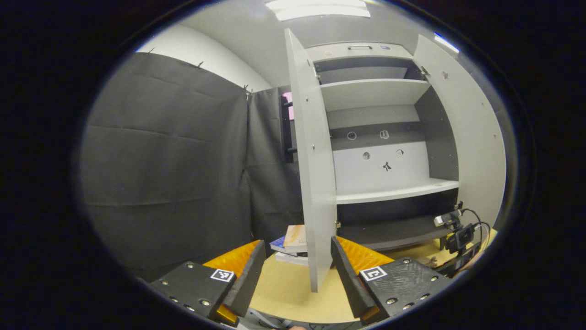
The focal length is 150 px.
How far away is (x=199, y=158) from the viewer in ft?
2.61

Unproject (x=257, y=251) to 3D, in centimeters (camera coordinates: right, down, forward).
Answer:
(-3.5, 9.3, 11.9)

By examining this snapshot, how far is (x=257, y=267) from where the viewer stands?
10.1 cm

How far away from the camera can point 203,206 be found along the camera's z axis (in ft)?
2.49

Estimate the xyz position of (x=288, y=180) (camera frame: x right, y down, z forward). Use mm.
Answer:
(-35, 107, 1103)

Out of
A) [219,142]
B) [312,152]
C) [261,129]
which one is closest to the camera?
[312,152]

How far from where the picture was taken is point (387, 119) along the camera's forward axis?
0.59 meters

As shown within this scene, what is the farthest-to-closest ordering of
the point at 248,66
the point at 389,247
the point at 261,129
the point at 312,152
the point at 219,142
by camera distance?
the point at 248,66
the point at 261,129
the point at 219,142
the point at 389,247
the point at 312,152

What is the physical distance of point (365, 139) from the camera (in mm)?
637

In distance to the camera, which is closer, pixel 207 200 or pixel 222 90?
pixel 207 200

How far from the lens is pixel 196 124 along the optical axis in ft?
2.57

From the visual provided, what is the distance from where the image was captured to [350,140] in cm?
66.3

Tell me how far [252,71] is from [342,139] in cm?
263.2

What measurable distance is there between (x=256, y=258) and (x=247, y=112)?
143.3 cm

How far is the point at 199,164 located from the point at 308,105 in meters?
0.83

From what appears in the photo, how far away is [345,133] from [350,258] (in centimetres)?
67.5

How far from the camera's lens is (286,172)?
111.6 cm

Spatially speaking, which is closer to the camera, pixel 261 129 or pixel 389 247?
pixel 389 247

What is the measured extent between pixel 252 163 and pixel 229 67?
6.089 ft

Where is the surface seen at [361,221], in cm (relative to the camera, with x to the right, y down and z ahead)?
(32.3, 28.7, 60.0)

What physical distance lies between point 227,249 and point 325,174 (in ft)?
3.19

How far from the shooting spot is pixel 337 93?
0.53 meters
